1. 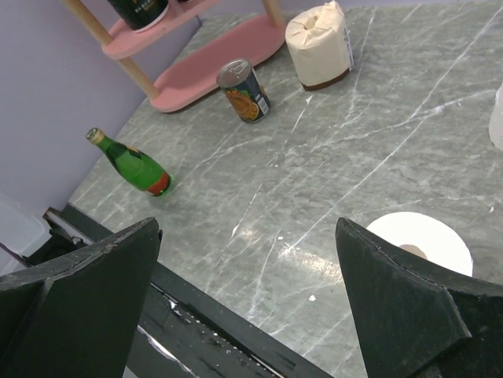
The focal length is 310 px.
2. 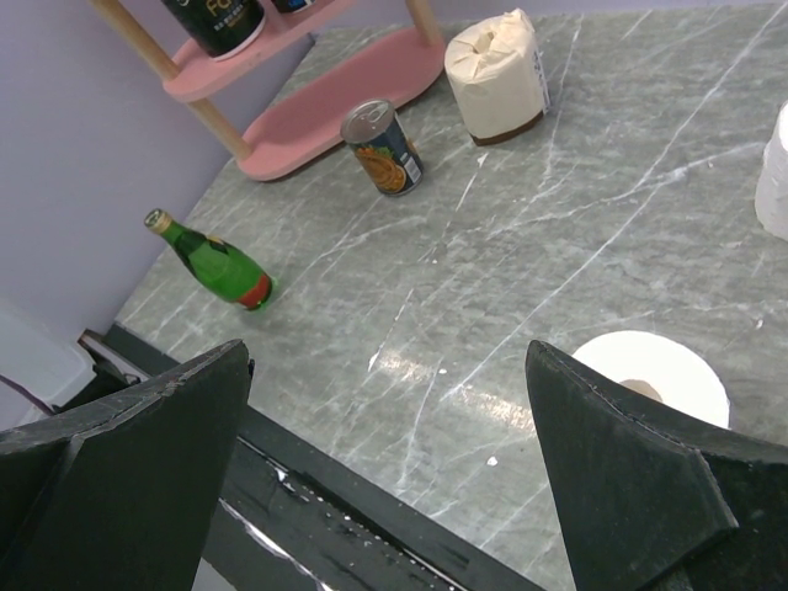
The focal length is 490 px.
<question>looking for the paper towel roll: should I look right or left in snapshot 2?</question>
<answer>right</answer>
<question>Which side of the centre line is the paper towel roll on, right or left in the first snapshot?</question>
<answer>right</answer>
